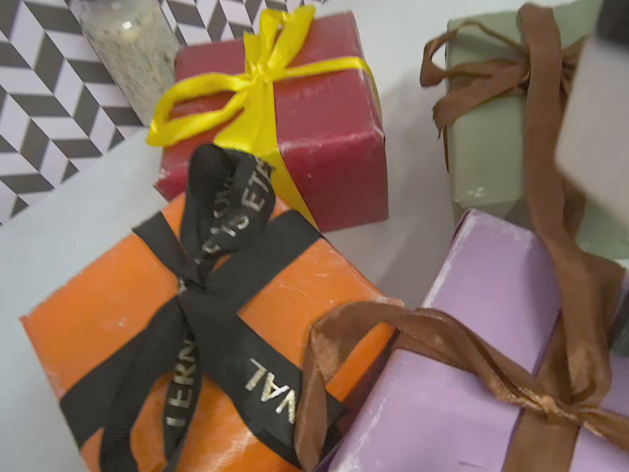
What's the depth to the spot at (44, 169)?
0.399 metres
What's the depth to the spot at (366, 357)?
0.165 metres
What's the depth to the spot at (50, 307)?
0.198 metres
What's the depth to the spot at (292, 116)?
0.253 metres
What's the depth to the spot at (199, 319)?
0.163 metres
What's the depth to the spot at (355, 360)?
0.163 metres
